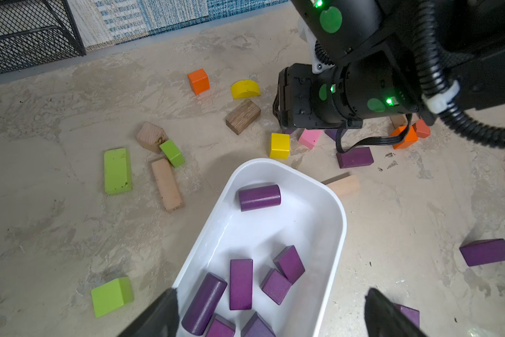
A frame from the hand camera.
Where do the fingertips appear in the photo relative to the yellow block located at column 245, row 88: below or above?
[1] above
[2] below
[2] below
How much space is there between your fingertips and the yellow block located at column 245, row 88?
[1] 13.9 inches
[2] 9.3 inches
[1] 13.9 inches
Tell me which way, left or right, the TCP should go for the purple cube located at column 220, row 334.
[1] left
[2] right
[1] left
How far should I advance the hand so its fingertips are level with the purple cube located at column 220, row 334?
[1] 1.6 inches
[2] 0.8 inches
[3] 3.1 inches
[3] 3.1 inches
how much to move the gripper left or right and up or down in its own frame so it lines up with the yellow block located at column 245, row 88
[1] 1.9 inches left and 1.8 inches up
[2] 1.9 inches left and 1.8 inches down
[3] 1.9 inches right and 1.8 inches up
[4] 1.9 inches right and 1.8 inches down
[1] 1.9 inches left and 1.8 inches up
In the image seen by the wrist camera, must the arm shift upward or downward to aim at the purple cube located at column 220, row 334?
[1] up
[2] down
[2] down
